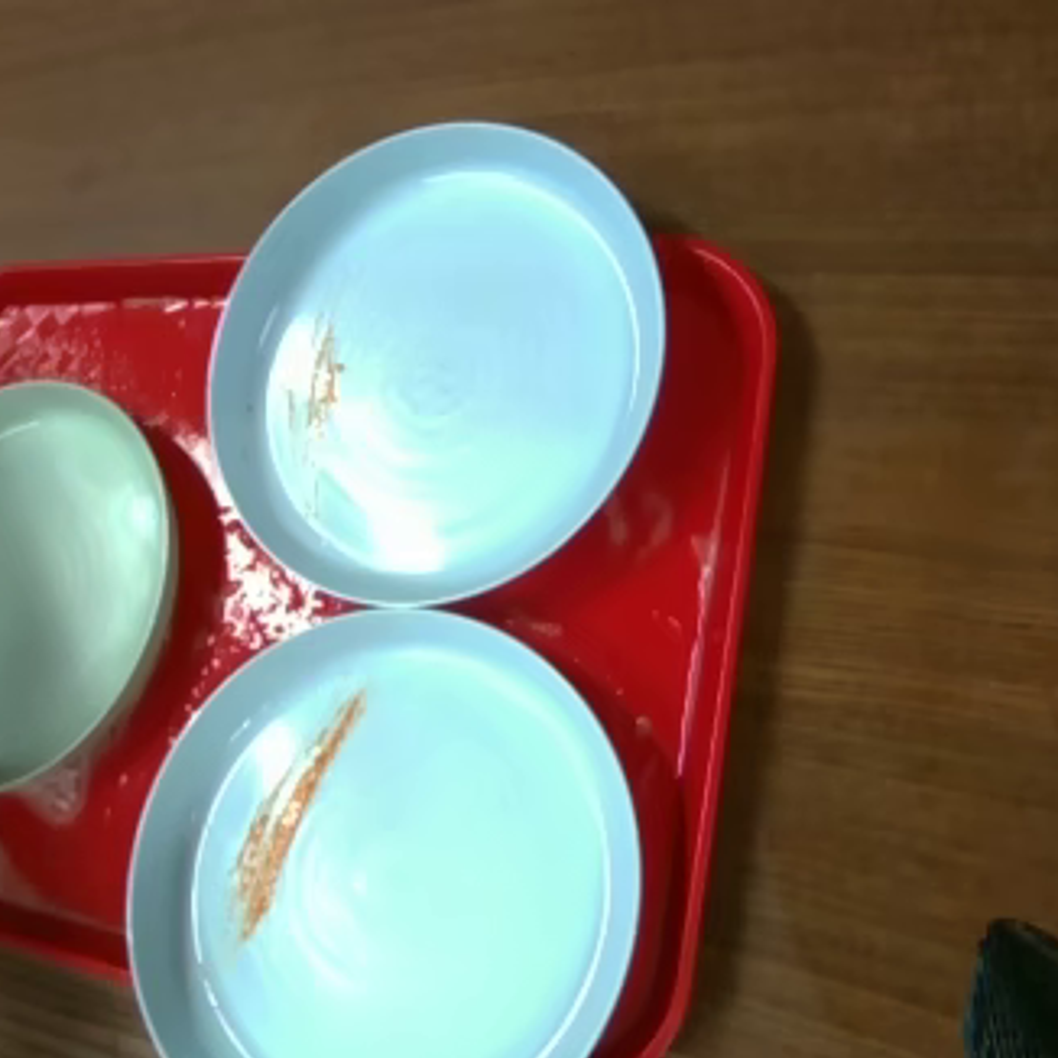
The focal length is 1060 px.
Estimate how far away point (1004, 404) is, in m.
0.34
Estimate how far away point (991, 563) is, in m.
0.33
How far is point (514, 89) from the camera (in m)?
0.45
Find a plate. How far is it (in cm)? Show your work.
Location: (439, 355)
Edge pixels: (299, 569), (576, 153)
Size in pixels = √((576 - 299)² + (569 - 153)²) = 500 px
Physical size ≈ 18.5 cm
Depth = focal length · physical size / size in pixels = 1060 · 18.5 / 500 = 39.2 cm
